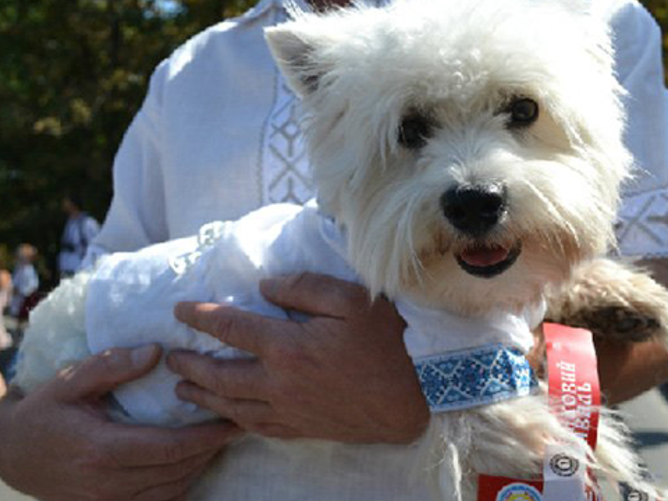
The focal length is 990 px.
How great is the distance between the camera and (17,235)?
21.9 metres

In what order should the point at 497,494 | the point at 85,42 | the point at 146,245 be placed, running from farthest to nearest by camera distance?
1. the point at 85,42
2. the point at 146,245
3. the point at 497,494

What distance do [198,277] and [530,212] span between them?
75 cm

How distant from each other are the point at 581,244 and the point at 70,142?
16.5 m

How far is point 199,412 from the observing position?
204 cm

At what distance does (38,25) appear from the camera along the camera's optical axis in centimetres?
1599

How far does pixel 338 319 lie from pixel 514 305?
1.04 feet

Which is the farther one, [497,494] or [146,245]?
[146,245]

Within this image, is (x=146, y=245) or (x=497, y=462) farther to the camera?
(x=146, y=245)

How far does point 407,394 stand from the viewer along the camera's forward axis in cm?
177

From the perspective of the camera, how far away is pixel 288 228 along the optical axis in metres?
2.00

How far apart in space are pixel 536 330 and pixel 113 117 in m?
15.0

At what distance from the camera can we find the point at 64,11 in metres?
15.6

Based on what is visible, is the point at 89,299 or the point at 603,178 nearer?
the point at 603,178

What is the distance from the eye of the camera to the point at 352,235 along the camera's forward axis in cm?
178

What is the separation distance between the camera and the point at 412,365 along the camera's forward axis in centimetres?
178

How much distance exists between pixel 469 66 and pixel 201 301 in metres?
0.73

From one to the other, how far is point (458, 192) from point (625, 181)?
50 cm

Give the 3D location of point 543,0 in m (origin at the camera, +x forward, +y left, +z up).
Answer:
(1.80, -0.38, 0.45)

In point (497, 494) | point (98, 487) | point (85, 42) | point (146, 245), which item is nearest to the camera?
point (497, 494)

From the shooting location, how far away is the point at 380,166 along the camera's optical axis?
1.76 m

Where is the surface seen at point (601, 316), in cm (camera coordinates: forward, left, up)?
(198, -53, -13)

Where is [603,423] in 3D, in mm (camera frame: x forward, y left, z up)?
(1924, -521, -335)
